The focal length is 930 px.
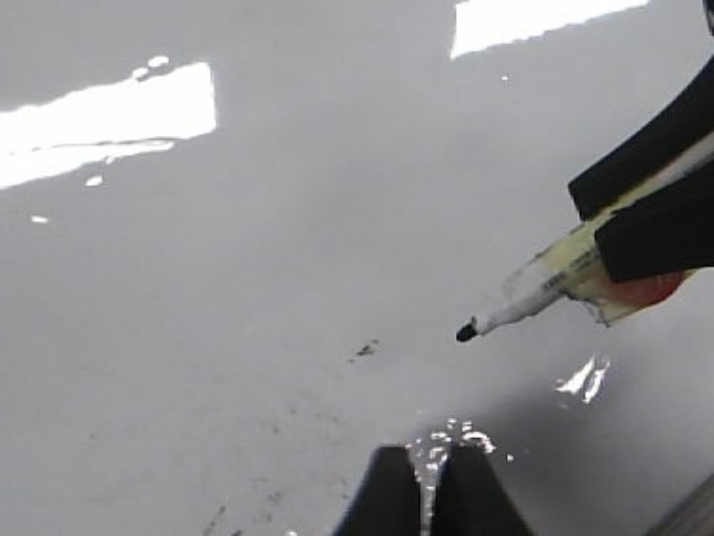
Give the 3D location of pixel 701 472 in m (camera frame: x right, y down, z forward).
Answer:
(0.149, 0.088, 0.396)

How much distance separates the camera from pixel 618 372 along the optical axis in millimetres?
392

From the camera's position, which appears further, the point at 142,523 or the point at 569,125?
the point at 569,125

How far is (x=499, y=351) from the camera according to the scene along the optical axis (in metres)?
0.36

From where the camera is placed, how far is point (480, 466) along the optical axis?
106 millimetres

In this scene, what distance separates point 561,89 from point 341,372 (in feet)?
0.64

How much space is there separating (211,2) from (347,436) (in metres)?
0.17

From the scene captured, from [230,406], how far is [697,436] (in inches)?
8.54

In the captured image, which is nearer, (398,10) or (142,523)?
(142,523)

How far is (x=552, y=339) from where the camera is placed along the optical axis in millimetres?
380

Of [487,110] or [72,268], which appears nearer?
[72,268]

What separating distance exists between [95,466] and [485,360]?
150mm

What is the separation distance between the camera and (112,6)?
1.100ft

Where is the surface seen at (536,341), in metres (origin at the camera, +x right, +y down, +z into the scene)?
(0.073, 0.030, 0.376)

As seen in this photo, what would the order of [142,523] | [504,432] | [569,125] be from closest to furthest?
[142,523] < [504,432] < [569,125]

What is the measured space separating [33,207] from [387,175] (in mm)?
133

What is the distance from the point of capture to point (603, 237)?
264 mm

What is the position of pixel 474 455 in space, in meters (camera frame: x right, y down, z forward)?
(0.014, 0.022, 0.107)

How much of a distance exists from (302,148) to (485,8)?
5.44 inches

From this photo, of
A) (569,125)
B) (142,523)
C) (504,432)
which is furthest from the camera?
(569,125)

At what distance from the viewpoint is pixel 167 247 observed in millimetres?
310

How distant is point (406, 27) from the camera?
0.40 m

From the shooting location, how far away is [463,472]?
103 millimetres
